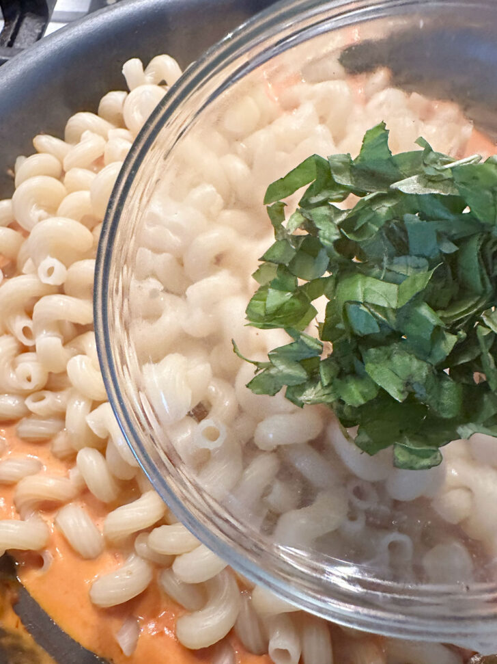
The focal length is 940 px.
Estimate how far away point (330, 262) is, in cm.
29.9
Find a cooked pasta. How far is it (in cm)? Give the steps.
Pixel: (211, 614)
Endpoints: (188, 647), (235, 580)
Apparent size = √((235 - 188)² + (647 - 580)²) = 82 px
Physical size ≈ 2.8 cm
Distance from the camera = focal length × physical size / apparent size = 940 × 2.8 / 82 = 32.1 cm
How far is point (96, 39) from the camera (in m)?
0.418
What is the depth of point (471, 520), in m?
0.309
